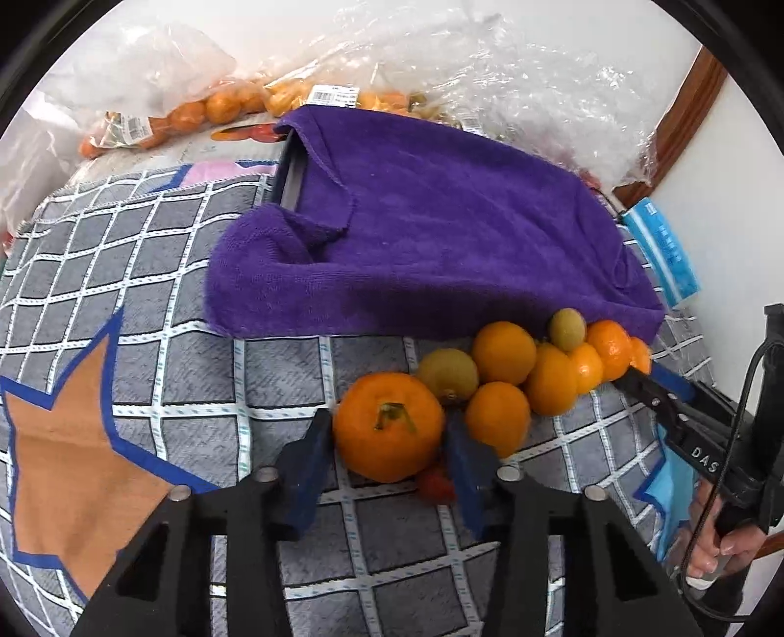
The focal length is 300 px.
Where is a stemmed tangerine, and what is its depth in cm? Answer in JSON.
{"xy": [390, 427], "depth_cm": 9.5}
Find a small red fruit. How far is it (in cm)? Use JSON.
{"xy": [436, 483], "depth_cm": 10.7}
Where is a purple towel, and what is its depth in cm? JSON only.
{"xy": [441, 231], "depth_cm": 19.4}
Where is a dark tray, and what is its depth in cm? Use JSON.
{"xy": [289, 182], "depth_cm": 16.8}
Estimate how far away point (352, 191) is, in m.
0.193
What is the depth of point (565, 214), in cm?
26.3
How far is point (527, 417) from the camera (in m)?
0.123
